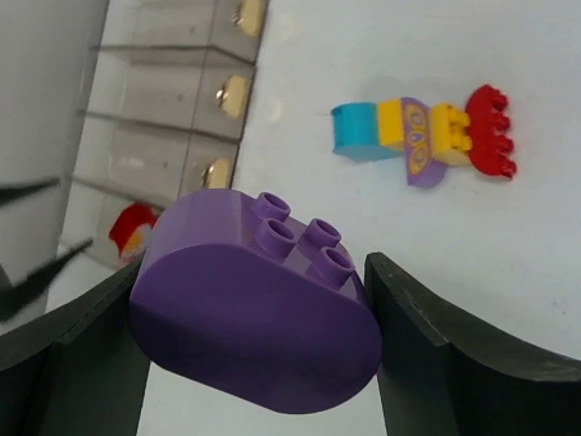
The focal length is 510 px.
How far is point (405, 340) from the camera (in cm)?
10.4
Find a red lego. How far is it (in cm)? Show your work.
Position in the image: (491, 148)
Edges: (483, 85), (494, 175)
Size in the image = sqrt((494 - 483)^2 + (175 - 85)^2) = 91 px
Real size: about 6.1 cm
Depth = focal length * real size / size in the image = 510 * 6.1 / 91 = 34.2 cm
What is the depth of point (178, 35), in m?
0.594
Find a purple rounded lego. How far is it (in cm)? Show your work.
Position in the image: (249, 304)
Edges: (145, 254), (380, 343)
Size in the image = sqrt((380 - 145)^2 + (343 - 254)^2) = 251 px
Real size: about 5.9 cm
Depth = focal length * real size / size in the image = 510 * 5.9 / 251 = 12.0 cm
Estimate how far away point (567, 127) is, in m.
0.335
